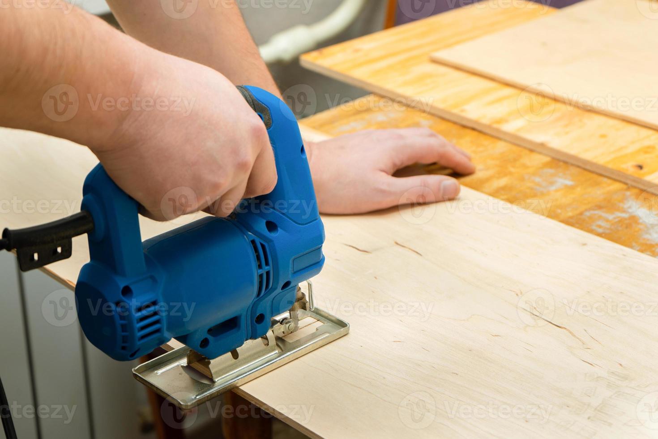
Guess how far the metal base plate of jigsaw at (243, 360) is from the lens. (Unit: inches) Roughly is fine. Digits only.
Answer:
31
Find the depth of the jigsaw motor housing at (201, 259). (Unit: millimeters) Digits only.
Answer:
724
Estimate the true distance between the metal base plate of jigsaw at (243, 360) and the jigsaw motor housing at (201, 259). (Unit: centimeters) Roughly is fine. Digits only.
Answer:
10
